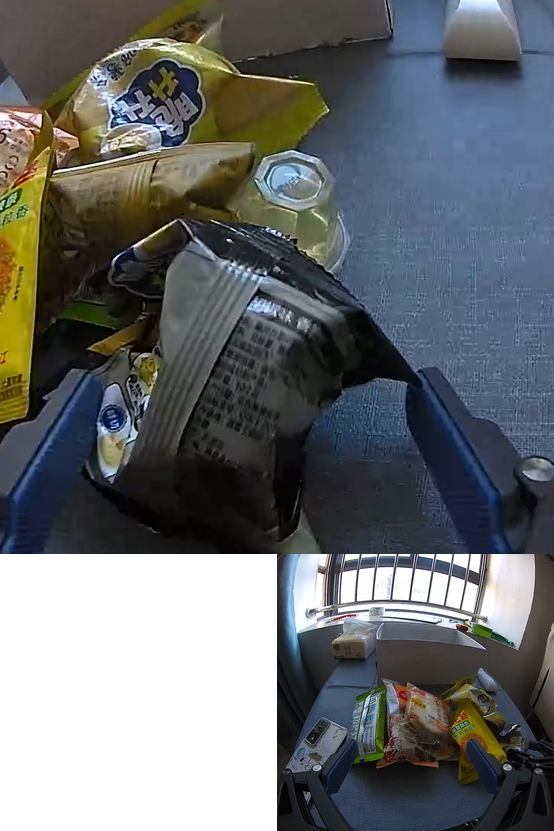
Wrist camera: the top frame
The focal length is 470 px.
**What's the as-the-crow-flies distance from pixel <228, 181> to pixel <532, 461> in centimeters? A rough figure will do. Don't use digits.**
eleven centimetres

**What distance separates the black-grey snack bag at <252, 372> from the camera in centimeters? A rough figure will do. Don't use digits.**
nine centimetres

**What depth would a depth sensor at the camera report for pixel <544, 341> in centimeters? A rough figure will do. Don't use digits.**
thirteen centimetres

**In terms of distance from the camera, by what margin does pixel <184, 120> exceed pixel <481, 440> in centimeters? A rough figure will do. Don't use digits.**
eight centimetres

